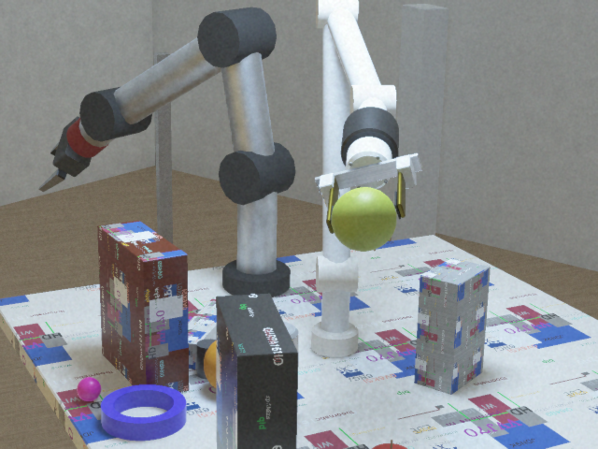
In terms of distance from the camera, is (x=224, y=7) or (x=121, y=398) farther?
(x=224, y=7)

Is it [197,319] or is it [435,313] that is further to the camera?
[197,319]

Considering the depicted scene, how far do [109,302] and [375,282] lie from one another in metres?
0.536

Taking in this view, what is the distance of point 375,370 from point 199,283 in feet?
1.414

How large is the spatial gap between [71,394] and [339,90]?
1.831ft

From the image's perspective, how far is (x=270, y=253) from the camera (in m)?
1.837

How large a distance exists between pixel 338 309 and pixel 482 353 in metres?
0.211

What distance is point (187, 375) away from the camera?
58.88 inches

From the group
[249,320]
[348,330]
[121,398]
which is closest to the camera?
[249,320]

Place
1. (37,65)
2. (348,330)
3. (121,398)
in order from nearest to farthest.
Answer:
(121,398), (348,330), (37,65)

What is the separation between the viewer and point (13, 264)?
4.581 metres

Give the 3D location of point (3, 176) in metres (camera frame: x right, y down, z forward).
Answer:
(-1.405, -0.229, 5.330)

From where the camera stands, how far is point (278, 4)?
5.347 meters

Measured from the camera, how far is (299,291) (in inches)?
73.47

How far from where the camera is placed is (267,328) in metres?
1.175

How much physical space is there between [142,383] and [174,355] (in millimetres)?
56

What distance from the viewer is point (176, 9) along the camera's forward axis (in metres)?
5.771

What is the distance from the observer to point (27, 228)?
16.502 ft

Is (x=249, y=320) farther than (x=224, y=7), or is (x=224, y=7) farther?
(x=224, y=7)

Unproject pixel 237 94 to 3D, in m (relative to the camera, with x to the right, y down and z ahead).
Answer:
(-0.096, -0.205, 1.764)

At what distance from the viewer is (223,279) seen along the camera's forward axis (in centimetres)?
185.6

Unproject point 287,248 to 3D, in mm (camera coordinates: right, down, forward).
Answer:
(-50, 103, 4839)

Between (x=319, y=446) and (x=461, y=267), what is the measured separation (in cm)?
32.7
